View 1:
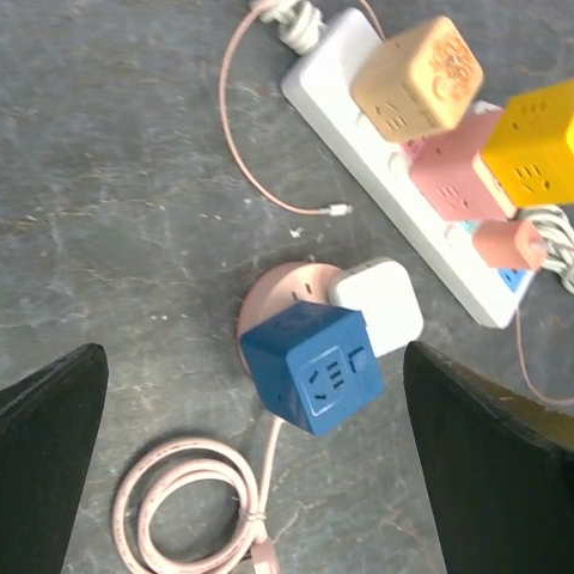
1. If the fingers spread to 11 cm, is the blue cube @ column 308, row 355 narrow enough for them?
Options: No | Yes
Yes
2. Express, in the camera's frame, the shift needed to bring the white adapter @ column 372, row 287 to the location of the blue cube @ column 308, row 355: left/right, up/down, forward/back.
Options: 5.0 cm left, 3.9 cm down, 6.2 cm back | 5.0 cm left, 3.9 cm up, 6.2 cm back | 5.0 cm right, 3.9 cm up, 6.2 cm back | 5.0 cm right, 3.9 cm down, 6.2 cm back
5.0 cm left, 3.9 cm down, 6.2 cm back
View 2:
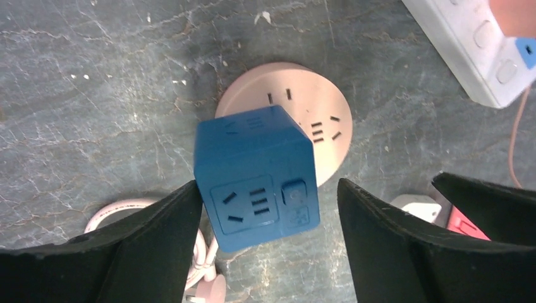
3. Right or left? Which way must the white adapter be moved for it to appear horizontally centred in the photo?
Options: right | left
left
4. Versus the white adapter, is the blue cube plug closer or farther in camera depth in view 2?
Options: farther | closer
closer
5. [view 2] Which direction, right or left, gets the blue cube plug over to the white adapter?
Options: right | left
right
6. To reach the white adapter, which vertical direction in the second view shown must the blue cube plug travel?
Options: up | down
up
